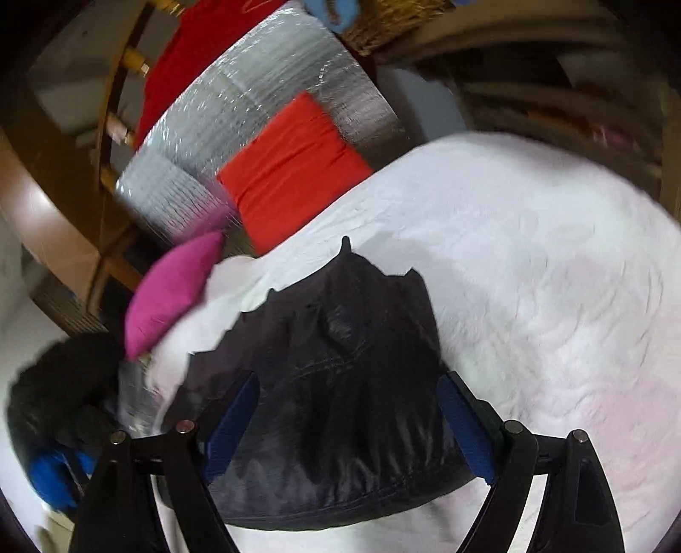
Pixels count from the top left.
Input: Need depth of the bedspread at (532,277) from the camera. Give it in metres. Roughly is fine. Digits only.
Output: 0.19
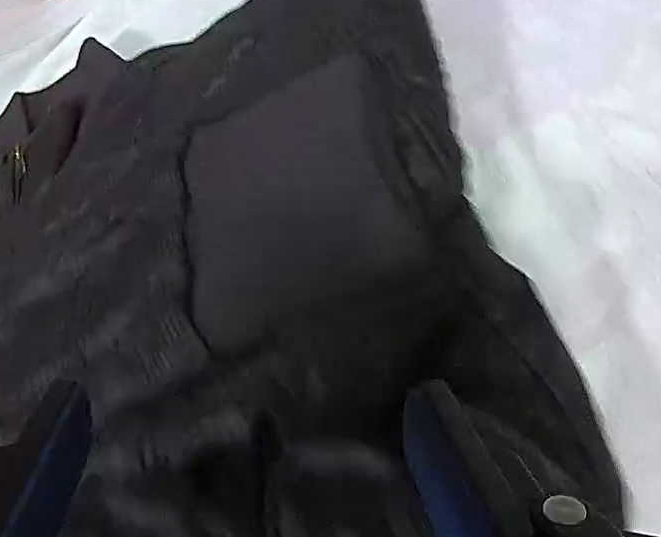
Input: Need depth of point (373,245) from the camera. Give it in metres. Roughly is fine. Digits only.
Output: 0.19
